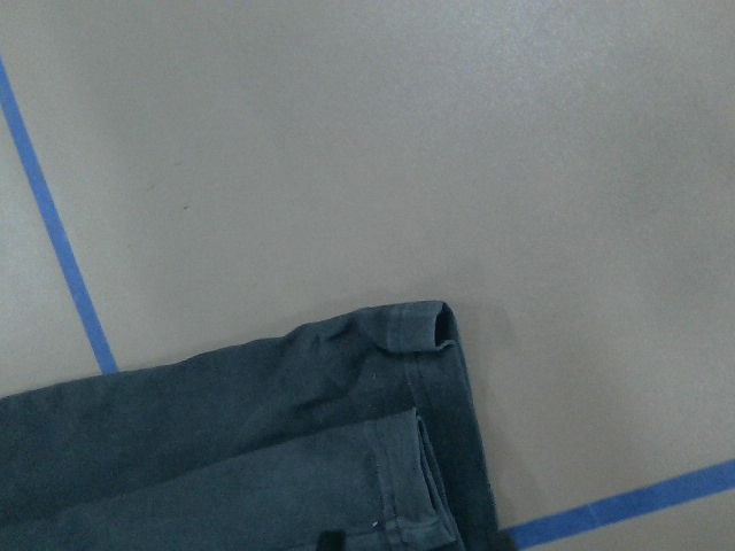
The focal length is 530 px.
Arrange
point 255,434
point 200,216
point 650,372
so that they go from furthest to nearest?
point 200,216 > point 255,434 > point 650,372

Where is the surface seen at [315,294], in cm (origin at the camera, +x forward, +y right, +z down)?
(23.2, -2.4, 0.9)

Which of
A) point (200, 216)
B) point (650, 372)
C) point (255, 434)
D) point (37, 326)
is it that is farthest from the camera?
point (37, 326)

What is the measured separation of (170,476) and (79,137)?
170 millimetres

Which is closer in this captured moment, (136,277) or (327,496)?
(327,496)

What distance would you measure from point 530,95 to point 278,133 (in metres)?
0.107

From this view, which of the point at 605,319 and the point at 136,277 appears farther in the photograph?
the point at 136,277

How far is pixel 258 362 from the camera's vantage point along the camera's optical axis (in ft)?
0.752

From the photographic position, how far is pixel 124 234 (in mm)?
259

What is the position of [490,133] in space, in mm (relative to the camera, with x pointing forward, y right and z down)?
(212, 49, -56)

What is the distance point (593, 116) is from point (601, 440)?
0.405 feet

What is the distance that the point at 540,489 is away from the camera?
0.208 metres

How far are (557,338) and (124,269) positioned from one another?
0.201 m

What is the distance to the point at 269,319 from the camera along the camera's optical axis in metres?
0.238

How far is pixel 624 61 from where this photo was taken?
0.652ft

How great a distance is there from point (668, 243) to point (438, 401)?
0.341 ft

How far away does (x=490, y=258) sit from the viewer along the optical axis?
0.212m

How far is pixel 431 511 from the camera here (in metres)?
0.200

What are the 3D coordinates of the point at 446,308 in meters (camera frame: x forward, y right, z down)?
(0.211, 0.031, 0.014)

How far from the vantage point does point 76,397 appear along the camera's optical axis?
256 millimetres

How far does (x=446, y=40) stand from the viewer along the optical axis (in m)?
0.216

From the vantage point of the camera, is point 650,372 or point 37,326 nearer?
point 650,372

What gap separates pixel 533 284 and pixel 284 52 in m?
0.147
